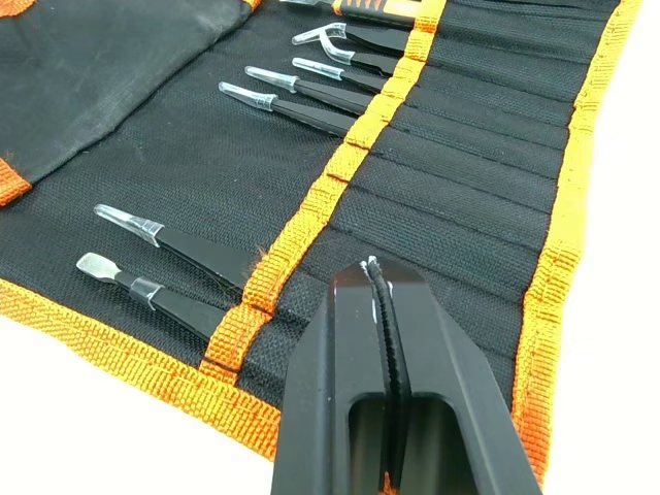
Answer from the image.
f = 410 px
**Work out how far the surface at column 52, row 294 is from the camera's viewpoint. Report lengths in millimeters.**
110 millimeters

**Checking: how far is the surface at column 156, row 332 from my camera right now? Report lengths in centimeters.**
10.5 centimeters

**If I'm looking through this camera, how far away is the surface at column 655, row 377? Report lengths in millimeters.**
97 millimeters

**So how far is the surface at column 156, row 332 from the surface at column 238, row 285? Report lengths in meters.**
0.025 meters

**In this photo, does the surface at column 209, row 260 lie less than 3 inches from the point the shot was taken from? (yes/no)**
No

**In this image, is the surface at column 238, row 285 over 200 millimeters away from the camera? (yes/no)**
No

